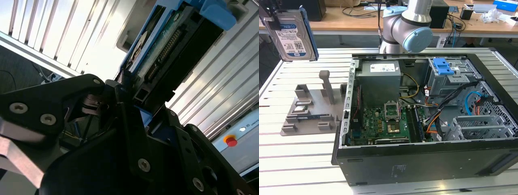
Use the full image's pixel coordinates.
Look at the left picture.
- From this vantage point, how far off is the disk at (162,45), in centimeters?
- 10.9cm
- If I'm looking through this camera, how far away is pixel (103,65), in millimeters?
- 436mm
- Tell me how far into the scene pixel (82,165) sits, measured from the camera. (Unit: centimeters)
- 6.3cm
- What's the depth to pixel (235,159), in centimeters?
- 56.1cm
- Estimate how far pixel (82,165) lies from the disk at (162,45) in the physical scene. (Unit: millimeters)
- 88mm
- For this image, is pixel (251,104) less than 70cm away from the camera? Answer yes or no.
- yes
